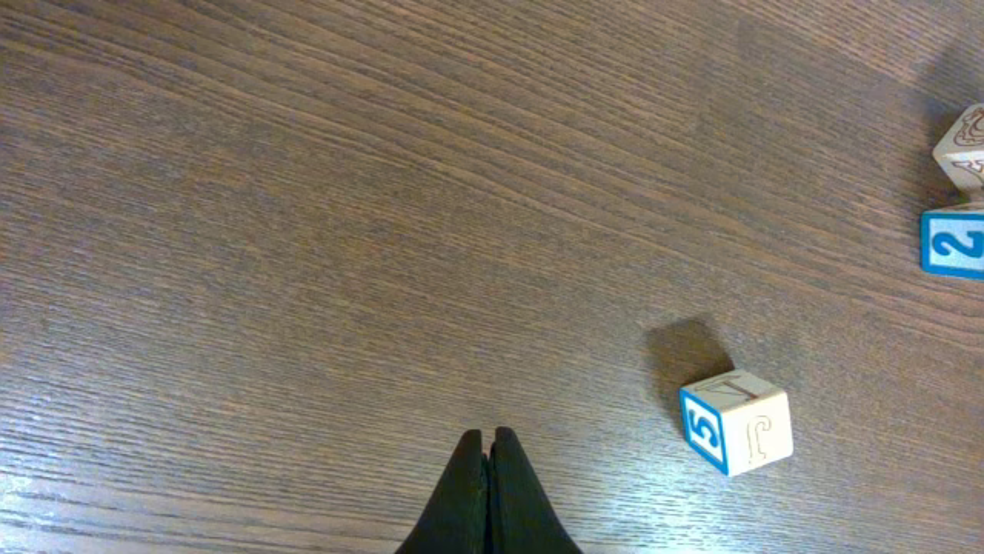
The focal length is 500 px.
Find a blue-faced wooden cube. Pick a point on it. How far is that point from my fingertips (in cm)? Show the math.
Where the fingertips would meet: pixel (488, 454), depth ≈ 9.5 cm
Blue-faced wooden cube: pixel (955, 223), depth ≈ 22.3 cm
Forward = object depth - fingertip depth = 22.3 - 9.5 = 12.8 cm
Right of the fingertips ≈ 21.0 cm
Down from the fingertips ≈ -5.8 cm
Total distance = √(forward² + right² + down²) = √(12.8² + 21.0² + (-5.8)²) = 25.3 cm
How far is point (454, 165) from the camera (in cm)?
19.2
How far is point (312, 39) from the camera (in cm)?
17.6
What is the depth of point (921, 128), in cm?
23.1
